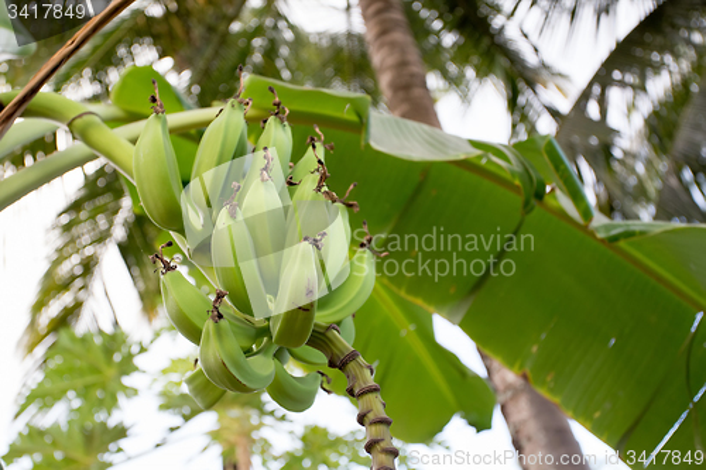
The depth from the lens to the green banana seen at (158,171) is 66.4cm.
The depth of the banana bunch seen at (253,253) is 63.0cm.
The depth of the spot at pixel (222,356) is 58.0cm.
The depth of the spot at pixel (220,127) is 70.8cm.
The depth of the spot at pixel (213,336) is 58.4cm.
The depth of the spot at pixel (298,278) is 57.5cm.
